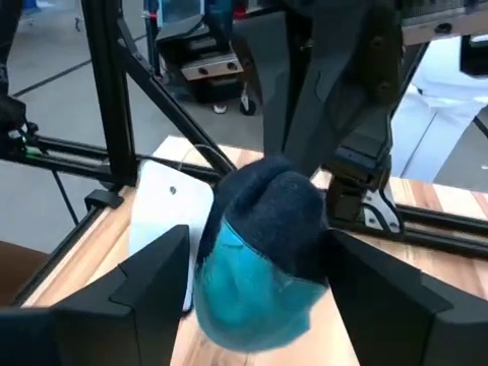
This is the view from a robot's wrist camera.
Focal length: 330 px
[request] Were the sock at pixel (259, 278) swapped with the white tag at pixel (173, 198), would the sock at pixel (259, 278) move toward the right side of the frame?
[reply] no
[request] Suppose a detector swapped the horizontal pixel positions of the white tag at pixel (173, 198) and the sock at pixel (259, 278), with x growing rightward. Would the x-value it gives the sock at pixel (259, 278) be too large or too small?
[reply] too small
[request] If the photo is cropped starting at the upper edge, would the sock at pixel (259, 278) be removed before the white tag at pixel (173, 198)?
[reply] no
